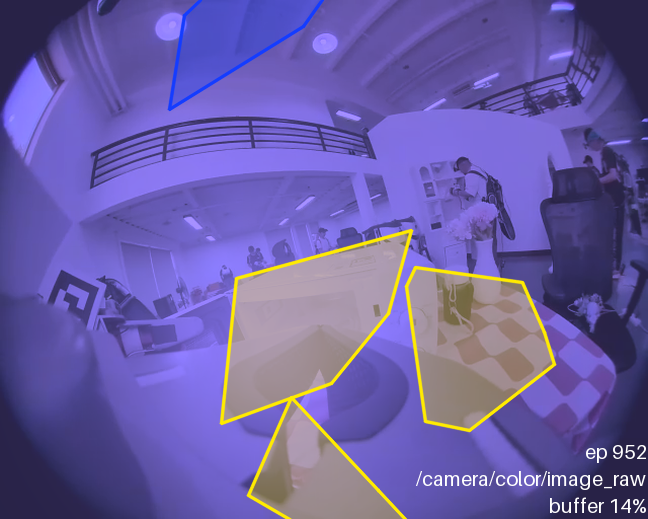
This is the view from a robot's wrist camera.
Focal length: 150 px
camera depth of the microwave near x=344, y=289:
25 centimeters
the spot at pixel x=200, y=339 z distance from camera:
26 centimeters
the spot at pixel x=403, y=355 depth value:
7 centimeters
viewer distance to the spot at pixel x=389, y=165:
285 centimeters
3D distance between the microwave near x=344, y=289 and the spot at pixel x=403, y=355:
19 centimeters
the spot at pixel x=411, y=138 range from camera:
220 centimeters
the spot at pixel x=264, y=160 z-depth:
218 centimeters
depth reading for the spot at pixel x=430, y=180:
215 centimeters
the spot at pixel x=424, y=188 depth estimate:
231 centimeters
